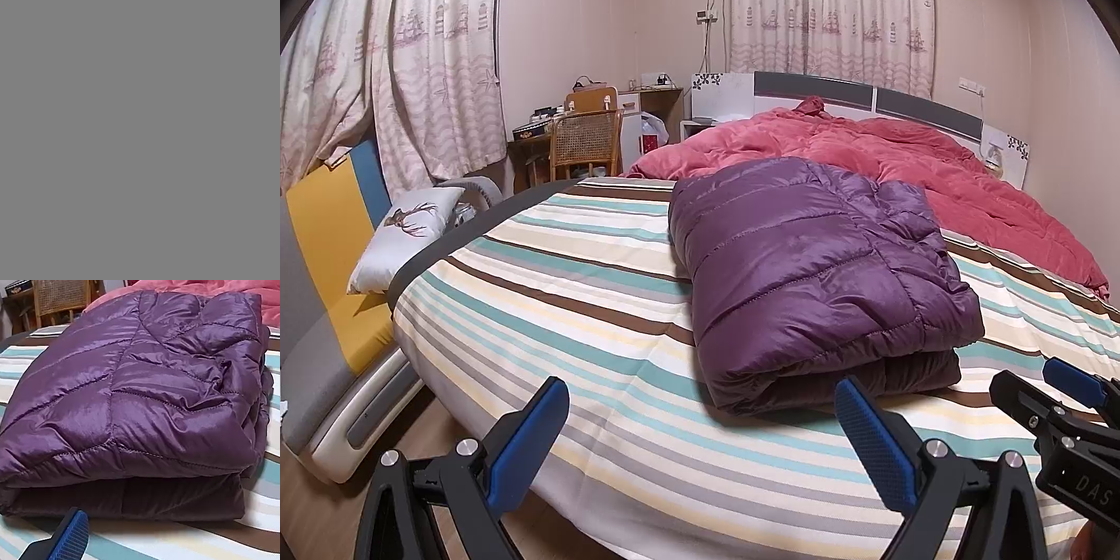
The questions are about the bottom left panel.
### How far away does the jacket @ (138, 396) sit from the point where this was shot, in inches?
It's 8.1 inches away.

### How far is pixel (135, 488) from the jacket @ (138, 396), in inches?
I'd say 2.5 inches.

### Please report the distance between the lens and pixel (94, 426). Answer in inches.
7.7 inches, roughly.

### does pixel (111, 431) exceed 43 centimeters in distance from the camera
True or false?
False

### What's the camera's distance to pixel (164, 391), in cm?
Somewhere near 20.2 centimeters.

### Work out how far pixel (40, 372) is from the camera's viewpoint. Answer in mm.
284 millimeters.

